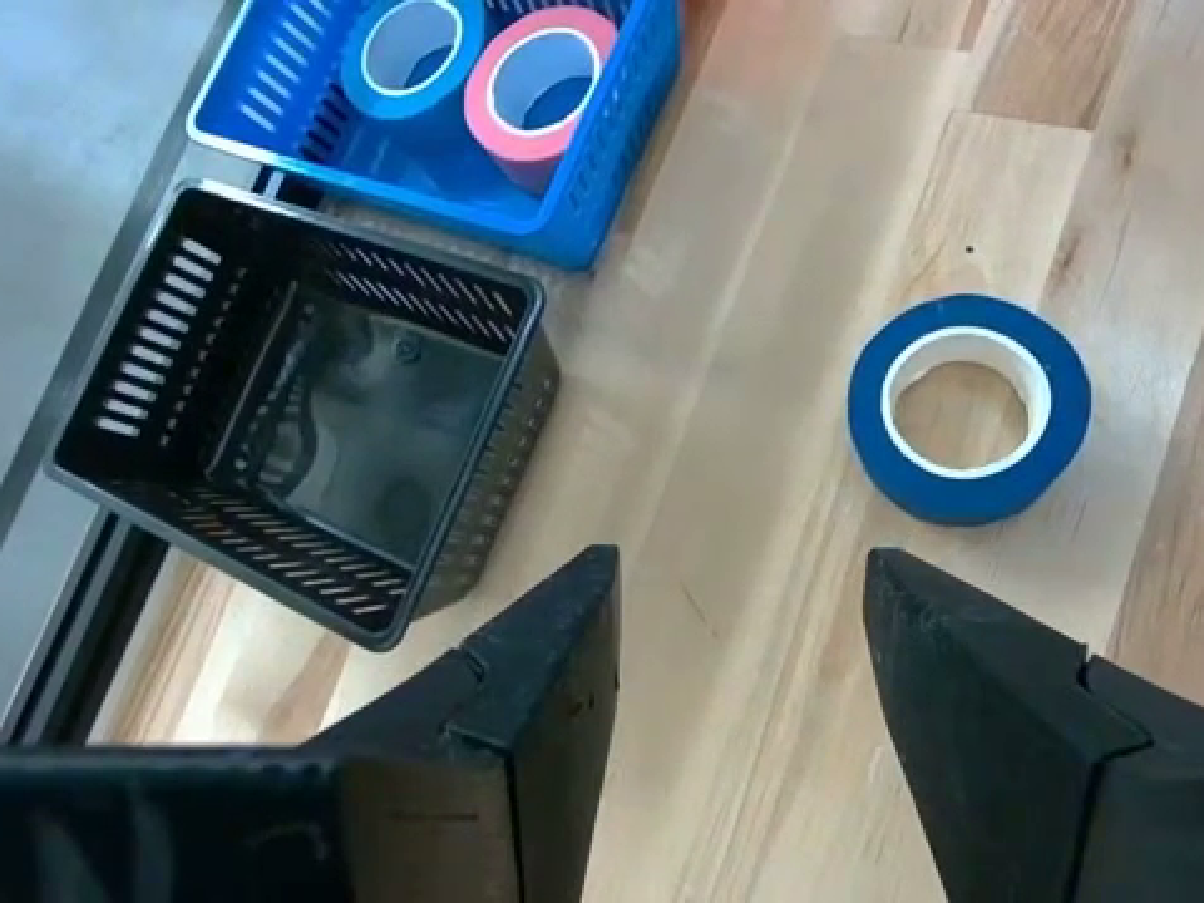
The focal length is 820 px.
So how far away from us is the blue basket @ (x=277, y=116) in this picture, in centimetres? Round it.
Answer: 30
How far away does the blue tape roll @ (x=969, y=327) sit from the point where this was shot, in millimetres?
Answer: 223
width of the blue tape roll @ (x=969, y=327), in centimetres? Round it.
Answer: 6
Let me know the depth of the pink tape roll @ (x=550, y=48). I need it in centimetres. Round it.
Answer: 29
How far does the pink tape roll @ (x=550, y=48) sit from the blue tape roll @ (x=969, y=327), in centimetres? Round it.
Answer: 18
